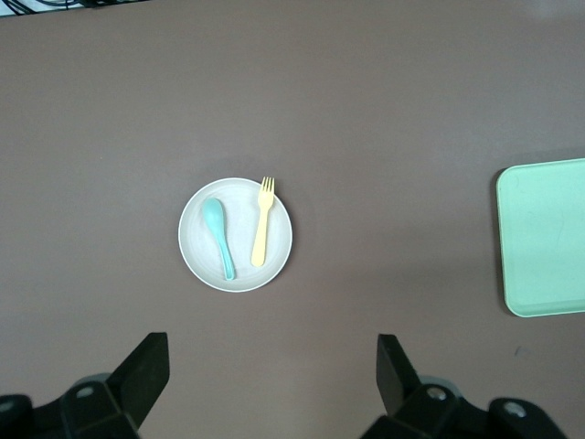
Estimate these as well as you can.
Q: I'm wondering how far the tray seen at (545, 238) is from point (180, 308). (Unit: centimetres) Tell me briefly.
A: 65.6 centimeters or so.
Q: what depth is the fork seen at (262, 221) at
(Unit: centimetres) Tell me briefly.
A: 61.3 centimeters from the camera.
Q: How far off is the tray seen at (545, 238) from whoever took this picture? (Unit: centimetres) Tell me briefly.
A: Looks like 60.7 centimeters.
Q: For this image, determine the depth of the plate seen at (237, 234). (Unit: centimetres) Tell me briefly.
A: Depth: 63.2 centimeters.
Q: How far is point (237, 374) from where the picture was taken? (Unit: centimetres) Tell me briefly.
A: About 64.8 centimeters.
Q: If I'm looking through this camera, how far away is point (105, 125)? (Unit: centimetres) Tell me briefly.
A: Maybe 63.2 centimeters.
